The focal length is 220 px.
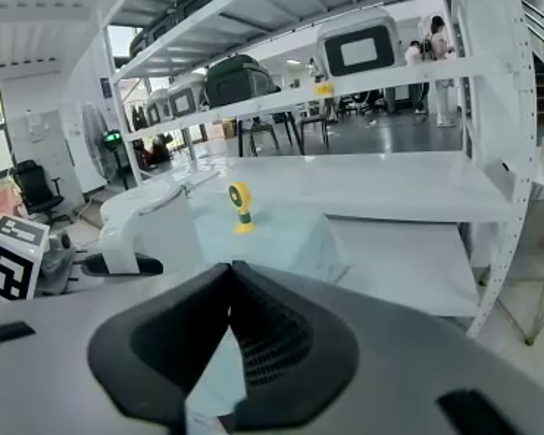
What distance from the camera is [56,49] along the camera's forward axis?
6.490 feet

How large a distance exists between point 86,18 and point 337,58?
3364mm

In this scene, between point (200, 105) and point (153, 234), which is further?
point (200, 105)

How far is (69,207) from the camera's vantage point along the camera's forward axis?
2.95 meters

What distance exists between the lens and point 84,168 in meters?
3.23

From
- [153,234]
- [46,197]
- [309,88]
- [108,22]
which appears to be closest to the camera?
[153,234]

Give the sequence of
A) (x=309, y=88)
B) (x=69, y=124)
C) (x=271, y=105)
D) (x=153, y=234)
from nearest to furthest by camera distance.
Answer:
(x=153, y=234)
(x=309, y=88)
(x=271, y=105)
(x=69, y=124)

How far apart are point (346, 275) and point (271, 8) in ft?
3.82

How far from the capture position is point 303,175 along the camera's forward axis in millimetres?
1070

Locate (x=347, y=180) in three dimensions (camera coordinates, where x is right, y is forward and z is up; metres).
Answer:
(0.325, 0.937, 0.149)

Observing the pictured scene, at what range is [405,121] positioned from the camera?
3.52 meters

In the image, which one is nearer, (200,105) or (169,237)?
(169,237)

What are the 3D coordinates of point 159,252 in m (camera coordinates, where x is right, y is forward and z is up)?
(-0.151, 0.288, -0.054)

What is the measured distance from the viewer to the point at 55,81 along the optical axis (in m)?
2.41

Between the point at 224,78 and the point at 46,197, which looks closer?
the point at 224,78

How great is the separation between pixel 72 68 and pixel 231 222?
4.71m

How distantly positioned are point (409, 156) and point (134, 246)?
3.995 ft

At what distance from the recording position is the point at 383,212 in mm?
738

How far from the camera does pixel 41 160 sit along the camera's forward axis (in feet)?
8.02

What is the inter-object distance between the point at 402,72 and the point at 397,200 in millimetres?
403

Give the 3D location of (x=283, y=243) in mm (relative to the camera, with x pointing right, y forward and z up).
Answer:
(29, 607, -68)

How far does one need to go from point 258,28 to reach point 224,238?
109.7 centimetres

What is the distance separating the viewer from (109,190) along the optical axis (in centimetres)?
331.1
